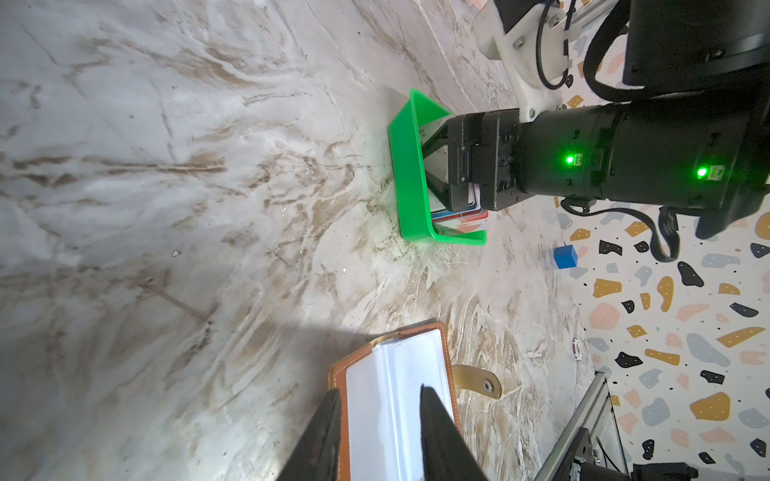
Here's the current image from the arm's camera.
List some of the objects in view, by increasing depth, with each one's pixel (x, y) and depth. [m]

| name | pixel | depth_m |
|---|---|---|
| open notebook | [379, 384] | 0.199 |
| card | [474, 194] | 0.216 |
| blue cube | [566, 257] | 0.525 |

